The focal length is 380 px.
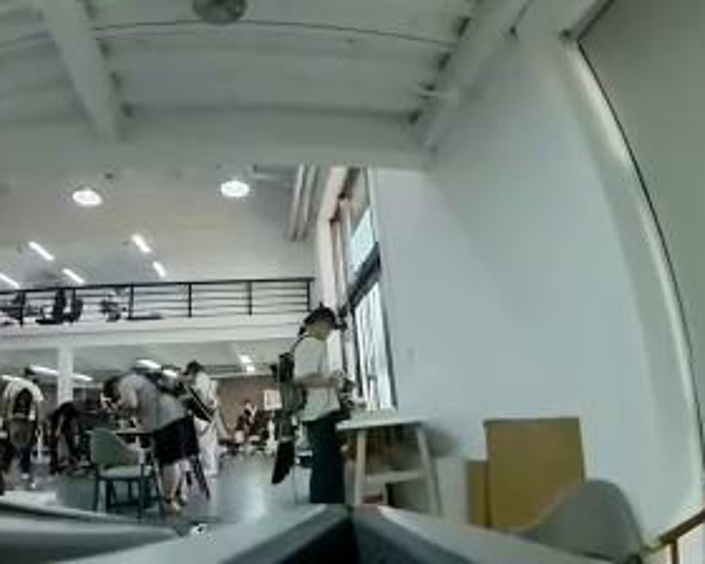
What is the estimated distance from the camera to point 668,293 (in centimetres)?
103.8

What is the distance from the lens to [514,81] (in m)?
1.549

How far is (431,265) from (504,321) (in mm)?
825

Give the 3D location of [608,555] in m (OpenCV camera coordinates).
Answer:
(0.823, 0.849, 0.900)

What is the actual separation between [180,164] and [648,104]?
2.262 metres

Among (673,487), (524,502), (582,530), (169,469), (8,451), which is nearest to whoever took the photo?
(673,487)

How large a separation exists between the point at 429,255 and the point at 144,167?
1829 millimetres

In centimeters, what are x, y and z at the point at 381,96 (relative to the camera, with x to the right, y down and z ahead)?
(17.2, -110.1, 217.1)

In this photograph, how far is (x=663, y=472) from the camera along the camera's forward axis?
0.842 m

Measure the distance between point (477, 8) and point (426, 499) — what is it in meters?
2.629

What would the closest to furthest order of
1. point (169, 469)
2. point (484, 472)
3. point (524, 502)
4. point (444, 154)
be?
point (524, 502) → point (484, 472) → point (444, 154) → point (169, 469)

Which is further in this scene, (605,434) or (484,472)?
(484,472)

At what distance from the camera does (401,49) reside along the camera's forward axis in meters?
1.837

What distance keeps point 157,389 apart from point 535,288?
9.760ft

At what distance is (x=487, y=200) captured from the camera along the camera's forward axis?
1.816 m

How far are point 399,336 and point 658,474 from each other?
2226 millimetres

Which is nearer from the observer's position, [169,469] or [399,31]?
[399,31]

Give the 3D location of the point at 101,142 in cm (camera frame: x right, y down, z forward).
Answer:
(-141.6, -82.3, 190.3)

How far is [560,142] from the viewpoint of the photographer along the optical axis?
1316 millimetres

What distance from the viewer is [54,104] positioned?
173.7 centimetres

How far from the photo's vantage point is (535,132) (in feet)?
4.779

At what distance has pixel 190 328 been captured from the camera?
4292 mm

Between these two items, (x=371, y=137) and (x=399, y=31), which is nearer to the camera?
(x=399, y=31)
